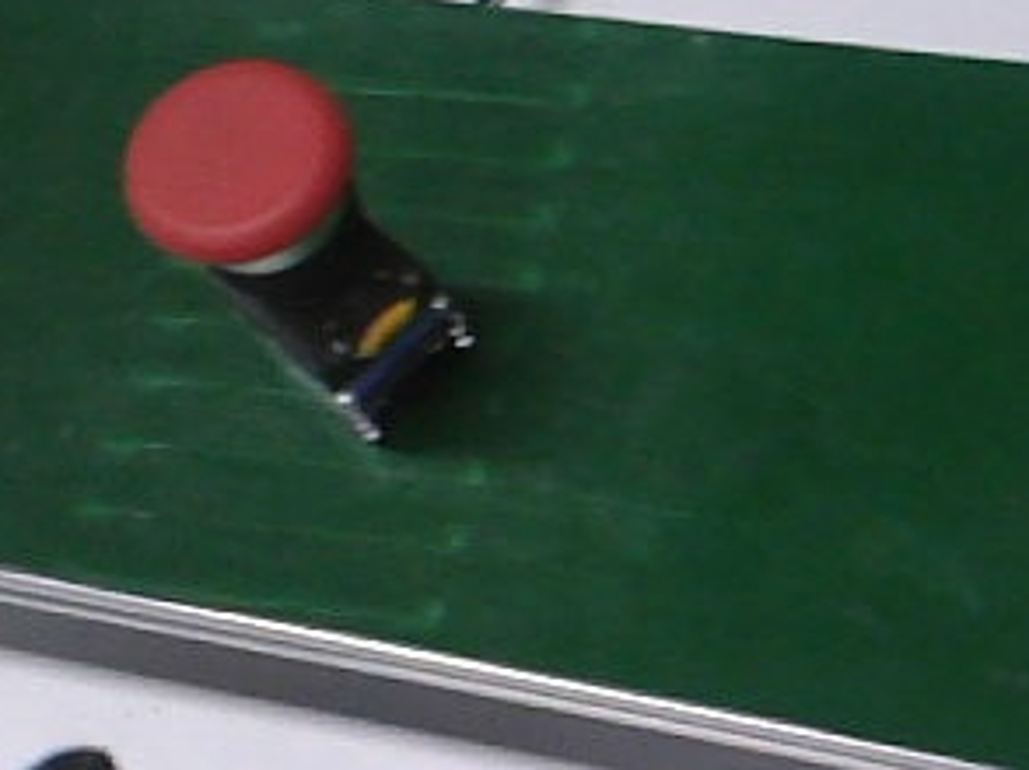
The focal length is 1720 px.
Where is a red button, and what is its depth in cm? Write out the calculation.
Pixel: (239, 155)
Opposite edges: (127, 162), (351, 162)
Size in pixels = 351 - 127 = 224 px
Actual size ≈ 3.4 cm
Distance = focal length · actual size / size in pixels = 1720 · 3.4 / 224 = 26.1 cm
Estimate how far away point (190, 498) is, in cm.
34.2
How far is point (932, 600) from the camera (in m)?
0.313
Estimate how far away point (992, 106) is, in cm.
35.4
